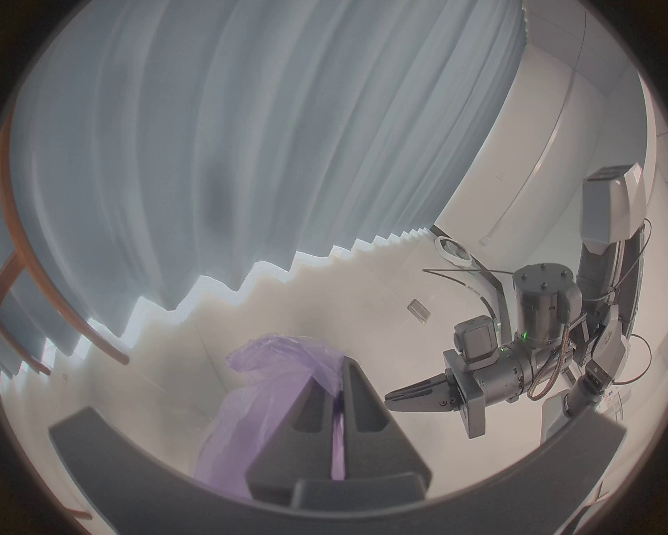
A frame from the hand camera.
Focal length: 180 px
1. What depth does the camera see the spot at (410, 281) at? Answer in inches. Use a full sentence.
The image puts the spot at (410, 281) at a depth of 39.3 in.
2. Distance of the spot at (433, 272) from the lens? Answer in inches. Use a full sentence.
From where the picture was taken, the spot at (433, 272) is about 47.2 in away.
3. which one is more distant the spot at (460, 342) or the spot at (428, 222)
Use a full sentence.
Of the spot at (460, 342) and the spot at (428, 222), the one with the larger depth is the spot at (428, 222).
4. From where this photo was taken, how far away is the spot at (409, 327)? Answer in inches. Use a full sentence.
From the viewpoint of this photo, the spot at (409, 327) is 29.0 in away.
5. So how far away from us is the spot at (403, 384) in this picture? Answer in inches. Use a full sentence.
In this image, the depth of the spot at (403, 384) is roughly 20.8 in.
